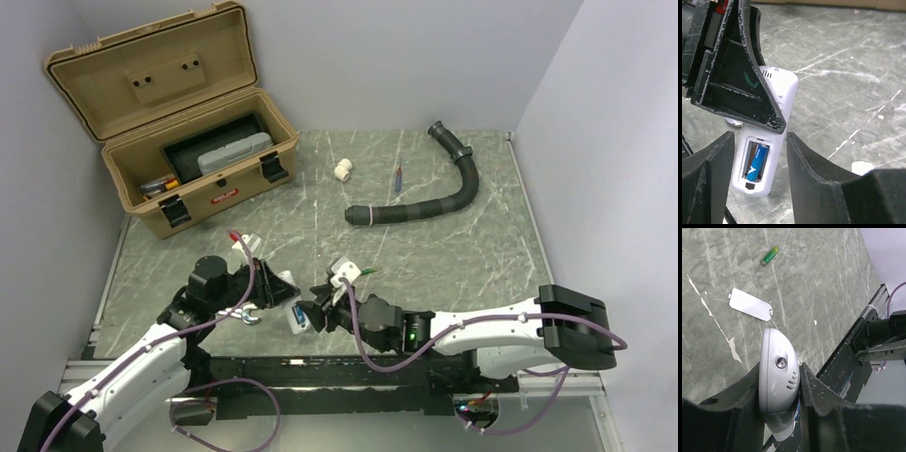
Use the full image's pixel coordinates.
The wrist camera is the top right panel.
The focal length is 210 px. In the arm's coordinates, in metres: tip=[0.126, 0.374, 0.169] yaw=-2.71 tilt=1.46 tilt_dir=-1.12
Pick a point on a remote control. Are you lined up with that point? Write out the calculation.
Remote control: pixel (777, 148)
Going straight down, the gripper lands at: (774, 166)
Gap right in the image ≈ 0.004 m
Gap up in the image ≈ 0.014 m
Image right, in the arm's axes = (cos(yaw), sin(yaw)) = (cos(-2.71), sin(-2.71)) = (-0.908, -0.418)
Image up, in the arm's axes = (-sin(yaw), cos(yaw)) = (0.418, -0.908)
Move = gap right × image right + gap up × image up = 0.004 × (-0.908, -0.418) + 0.014 × (0.418, -0.908) = (0.002, -0.014) m
Target = tip + move = (0.126, 0.374) + (0.002, -0.014) = (0.128, 0.360) m
Length of the move = √(0.002² + (-0.014)²) = 0.014 m
Lined up (within 0.02 m)? 0.014 < 0.02, so yes
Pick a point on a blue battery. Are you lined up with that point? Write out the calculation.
Blue battery: pixel (758, 162)
Going straight down, the gripper lands at: (774, 166)
Gap right in the image ≈ -0.016 m
Gap up in the image ≈ 0.003 m
Image right, in the arm's axes = (cos(yaw), sin(yaw)) = (cos(-2.71), sin(-2.71)) = (-0.908, -0.418)
Image up, in the arm's axes = (-sin(yaw), cos(yaw)) = (0.418, -0.908)
Move = gap right × image right + gap up × image up = -0.016 × (-0.908, -0.418) + 0.003 × (0.418, -0.908) = (0.016, 0.004) m
Target = tip + move = (0.126, 0.374) + (0.016, 0.004) = (0.142, 0.378) m
Length of the move = √(0.016² + 0.004²) = 0.016 m
Lined up (within 0.02 m)? 0.016 < 0.02, so yes
